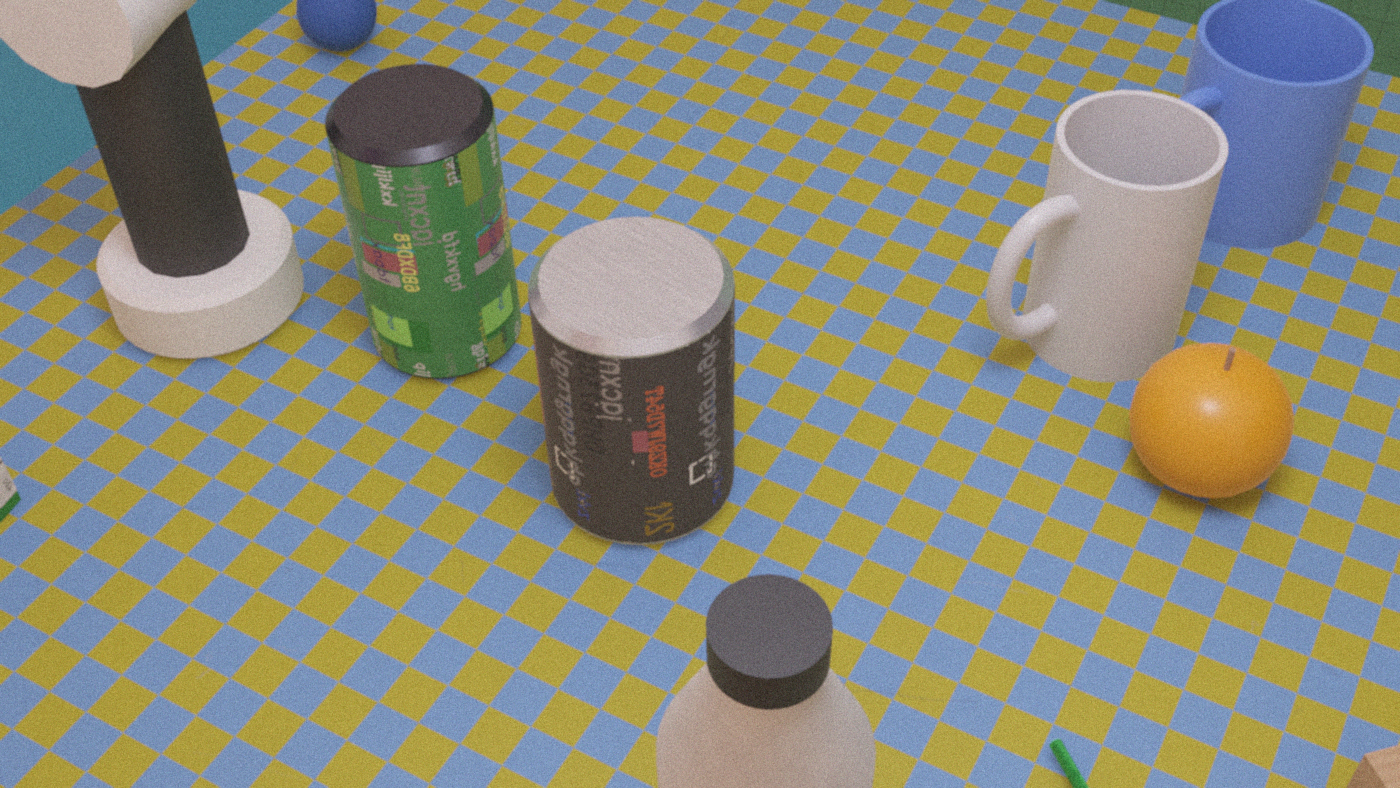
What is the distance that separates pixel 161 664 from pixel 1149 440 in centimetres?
38.2

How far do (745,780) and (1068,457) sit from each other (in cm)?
30.3

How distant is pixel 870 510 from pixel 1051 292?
0.407 ft

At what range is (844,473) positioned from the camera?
63.3cm

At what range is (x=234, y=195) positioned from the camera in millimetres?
669

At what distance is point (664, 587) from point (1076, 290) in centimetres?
21.0

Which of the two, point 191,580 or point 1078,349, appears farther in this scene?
point 1078,349

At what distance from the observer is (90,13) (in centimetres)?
56.2

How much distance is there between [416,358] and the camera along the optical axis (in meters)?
0.66

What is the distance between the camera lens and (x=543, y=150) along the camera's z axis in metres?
0.79

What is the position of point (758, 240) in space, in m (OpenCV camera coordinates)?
(0.028, -0.073, 0.737)

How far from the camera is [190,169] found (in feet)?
2.09

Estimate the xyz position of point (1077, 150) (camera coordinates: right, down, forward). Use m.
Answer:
(0.158, -0.102, 0.652)

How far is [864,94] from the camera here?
0.82 meters

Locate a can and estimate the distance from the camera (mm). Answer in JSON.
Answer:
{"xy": [427, 218], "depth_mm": 607}

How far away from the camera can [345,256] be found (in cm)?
73.3

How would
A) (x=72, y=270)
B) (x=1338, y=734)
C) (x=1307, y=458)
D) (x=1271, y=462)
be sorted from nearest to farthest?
(x=1338, y=734) < (x=1271, y=462) < (x=1307, y=458) < (x=72, y=270)

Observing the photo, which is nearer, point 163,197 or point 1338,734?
point 1338,734
